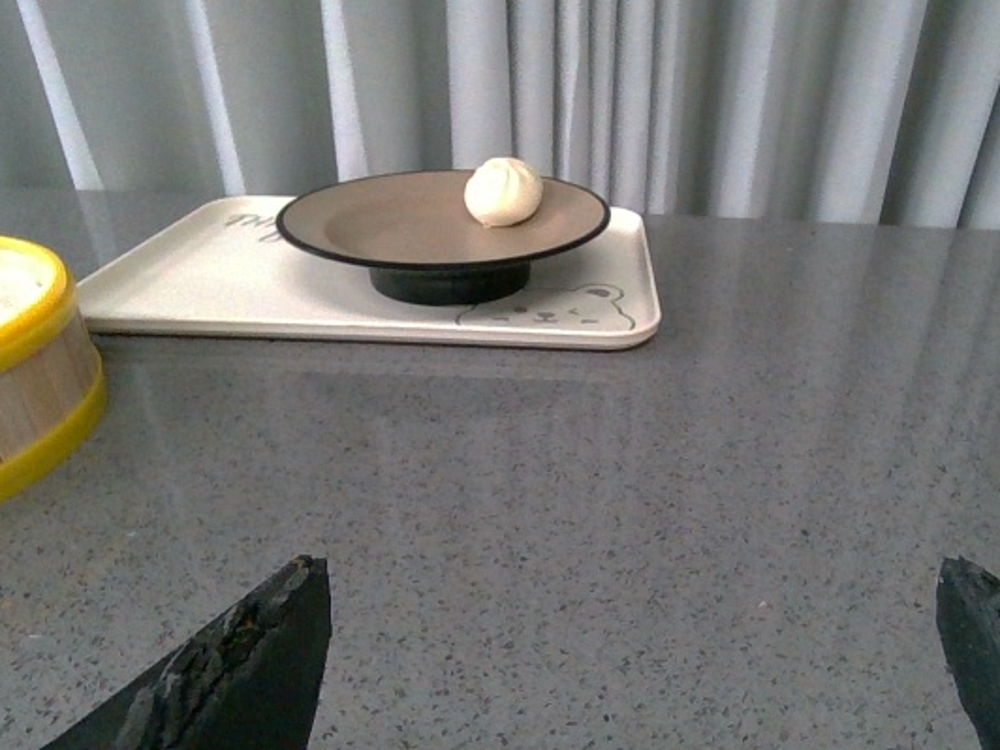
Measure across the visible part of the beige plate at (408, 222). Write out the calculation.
True size: about 22.4 cm
Edges: (279, 220), (608, 220)
Size in pixels = 608 - 279 = 329 px
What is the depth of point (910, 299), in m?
0.54
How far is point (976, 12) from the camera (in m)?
0.60
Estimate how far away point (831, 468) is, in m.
0.35
